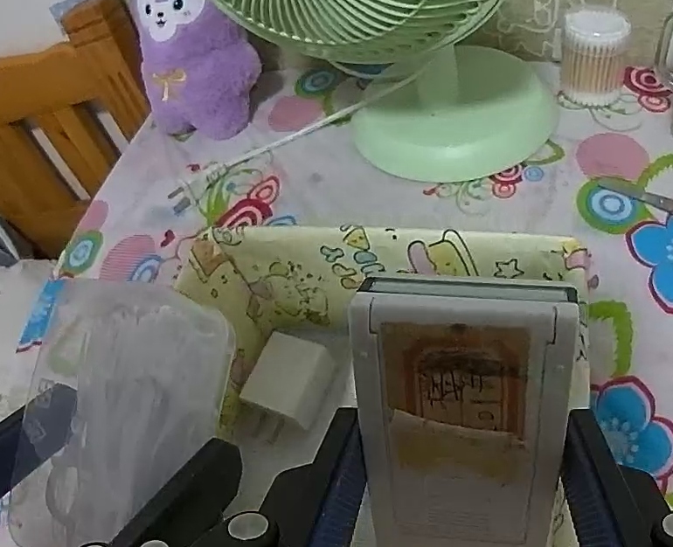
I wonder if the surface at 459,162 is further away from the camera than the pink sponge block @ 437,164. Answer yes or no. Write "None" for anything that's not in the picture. None
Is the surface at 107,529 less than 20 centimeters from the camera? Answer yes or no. Yes
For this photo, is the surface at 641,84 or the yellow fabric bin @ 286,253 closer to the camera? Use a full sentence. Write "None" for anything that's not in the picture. Of the surface at 641,84 and the yellow fabric bin @ 286,253, the camera is closer to the yellow fabric bin @ 286,253.
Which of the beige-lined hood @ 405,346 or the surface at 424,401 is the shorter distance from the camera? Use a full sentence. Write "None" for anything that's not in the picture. None
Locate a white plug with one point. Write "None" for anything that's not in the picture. 286,389
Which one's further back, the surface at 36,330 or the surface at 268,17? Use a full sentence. Comparing how far the surface at 36,330 and the surface at 268,17 are from the camera, the farther is the surface at 36,330.
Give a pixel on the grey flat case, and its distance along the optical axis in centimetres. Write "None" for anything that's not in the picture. 461,432, 10.4 centimeters
